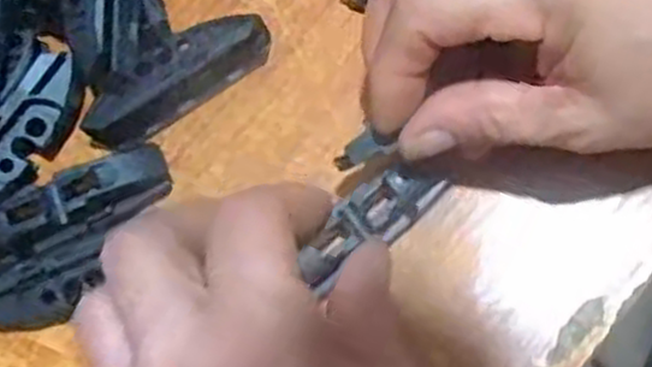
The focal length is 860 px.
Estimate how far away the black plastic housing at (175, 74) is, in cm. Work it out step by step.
Opposite edges: (86, 134), (262, 20)
Actual size ≈ 7.7 cm
Size in the image = √((262 - 86)² + (134 - 20)²) = 210 px
Distance = focal length · actual size / size in the image = 860 · 7.7 / 210 = 31.5 cm
